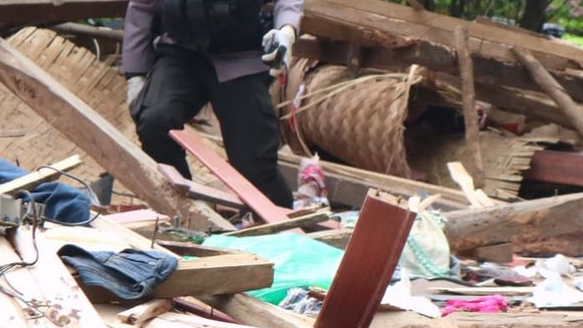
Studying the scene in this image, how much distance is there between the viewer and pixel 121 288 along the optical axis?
11.6 feet

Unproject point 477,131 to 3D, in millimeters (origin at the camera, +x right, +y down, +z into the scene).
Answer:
(1101, -193, 8423)

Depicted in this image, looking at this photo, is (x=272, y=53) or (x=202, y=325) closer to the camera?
(x=202, y=325)

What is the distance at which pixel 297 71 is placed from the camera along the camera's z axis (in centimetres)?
941

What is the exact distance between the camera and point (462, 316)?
4.29 m

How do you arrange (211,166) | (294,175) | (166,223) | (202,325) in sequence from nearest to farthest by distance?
(202,325), (166,223), (211,166), (294,175)

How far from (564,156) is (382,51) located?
1.28m

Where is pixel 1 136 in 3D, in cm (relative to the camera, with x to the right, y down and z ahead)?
(-139, -14, 702)

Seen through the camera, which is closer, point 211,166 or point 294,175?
point 211,166

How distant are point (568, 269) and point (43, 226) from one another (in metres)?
2.83

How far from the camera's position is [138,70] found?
6650mm

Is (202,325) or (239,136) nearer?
(202,325)

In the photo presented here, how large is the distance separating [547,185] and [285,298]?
14.7 feet

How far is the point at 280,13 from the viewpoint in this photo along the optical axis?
6282 mm

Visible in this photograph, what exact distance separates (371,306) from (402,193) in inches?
149

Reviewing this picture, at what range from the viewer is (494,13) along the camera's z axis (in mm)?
13107

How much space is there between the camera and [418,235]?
18.8ft

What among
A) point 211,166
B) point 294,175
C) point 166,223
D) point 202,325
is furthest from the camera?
point 294,175

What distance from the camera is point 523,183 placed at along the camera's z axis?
8861 mm

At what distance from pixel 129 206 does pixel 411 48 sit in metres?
2.74

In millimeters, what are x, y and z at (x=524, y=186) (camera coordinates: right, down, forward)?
(1450, 144, 8853)

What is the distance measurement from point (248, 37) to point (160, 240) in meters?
2.00

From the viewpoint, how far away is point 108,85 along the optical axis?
338 inches
